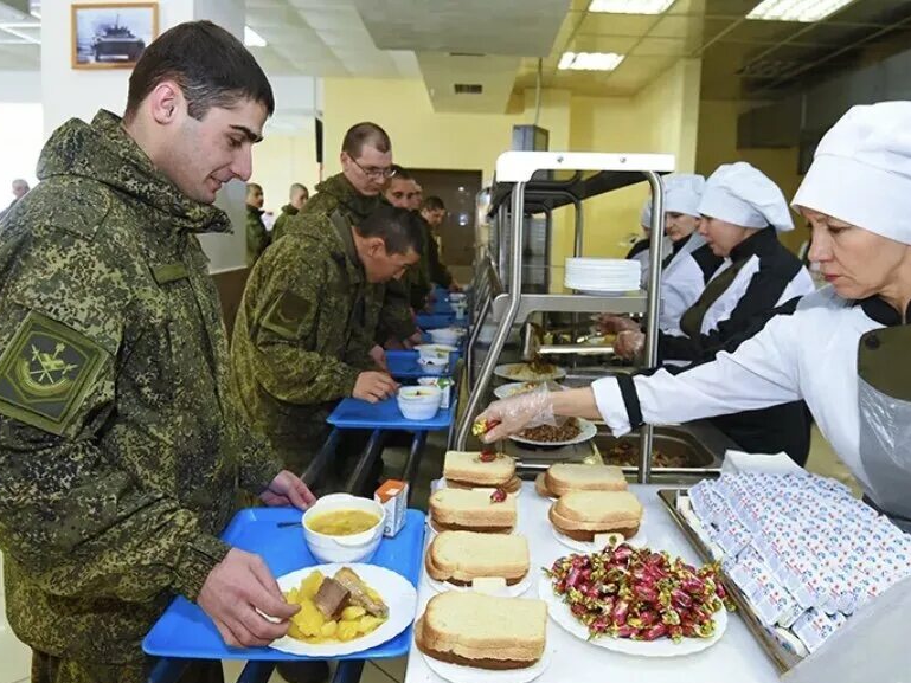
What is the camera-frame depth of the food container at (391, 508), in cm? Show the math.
Opposite edges: (393, 479), (387, 537)
Physical span across the view ≈ 9.5 cm
Span in pixels = √((393 − 387)² + (537 − 479)²) = 58 px
Focal length ≈ 790 px
Distance = focal length × physical span ÷ span in pixels = 790 × 9.5 ÷ 58 = 129.4 cm
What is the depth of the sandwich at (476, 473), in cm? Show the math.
Opposite edges: (442, 472), (519, 479)
Physical span across the view ≈ 14.1 cm
Span in pixels = √((519 − 442)² + (479 − 472)²) = 77 px
Distance = focal length × physical span ÷ span in pixels = 790 × 14.1 ÷ 77 = 144.7 cm
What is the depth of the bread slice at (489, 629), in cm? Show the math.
Opposite edges: (416, 624), (546, 639)
Physical span across the view ≈ 15.5 cm
Span in pixels = √((546 − 416)² + (639 − 624)²) = 131 px
Distance = focal length × physical span ÷ span in pixels = 790 × 15.5 ÷ 131 = 93.5 cm
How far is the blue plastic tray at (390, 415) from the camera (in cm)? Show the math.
Opposite edges: (326, 418), (453, 421)
Physical span across the view ≈ 36.0 cm
Span in pixels = √((453 − 326)² + (421 − 418)²) = 127 px
Distance = focal length × physical span ÷ span in pixels = 790 × 36.0 ÷ 127 = 223.9 cm
